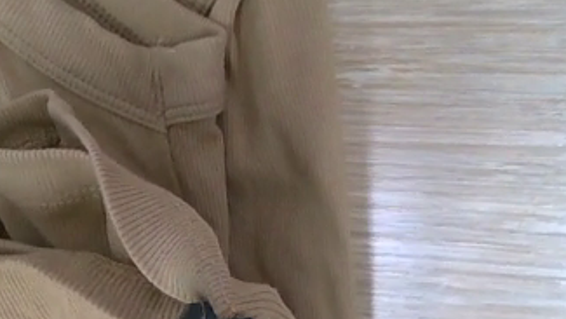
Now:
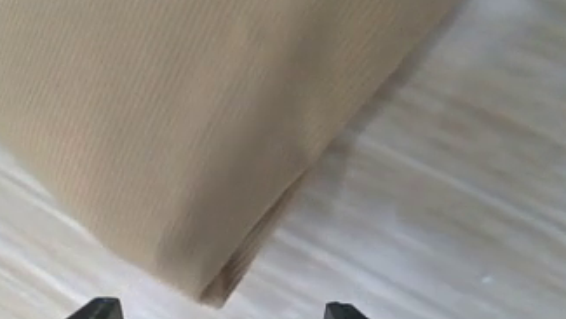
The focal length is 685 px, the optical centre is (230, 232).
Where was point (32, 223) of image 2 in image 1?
out of view
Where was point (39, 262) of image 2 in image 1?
out of view
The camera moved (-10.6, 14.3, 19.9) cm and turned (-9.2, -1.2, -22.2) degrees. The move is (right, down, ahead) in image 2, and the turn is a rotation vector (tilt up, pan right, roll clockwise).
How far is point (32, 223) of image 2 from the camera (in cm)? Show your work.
Same point in image 1: out of view, so can't triangulate
Depth ≈ 23.4 cm
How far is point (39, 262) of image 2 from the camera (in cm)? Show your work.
Same point in image 1: out of view, so can't triangulate
Depth ≈ 23.9 cm
